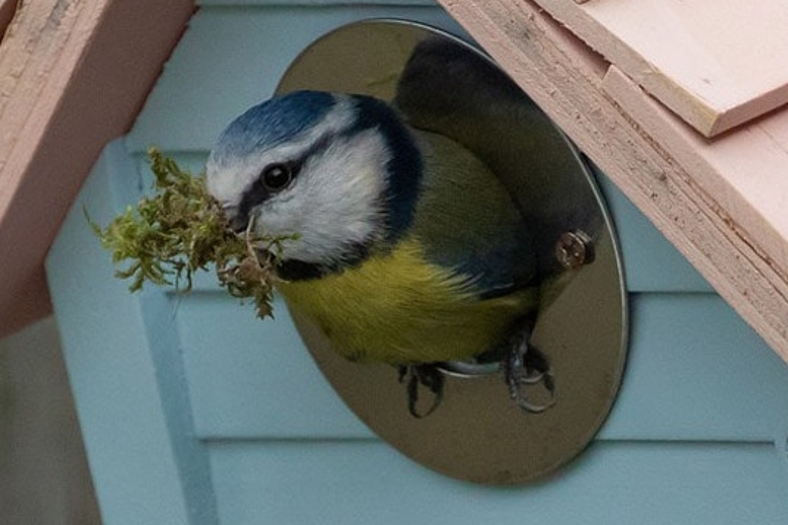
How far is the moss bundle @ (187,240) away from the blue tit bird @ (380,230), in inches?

1.1 inches

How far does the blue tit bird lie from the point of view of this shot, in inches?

12.2 inches

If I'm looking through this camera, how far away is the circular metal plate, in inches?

12.2 inches

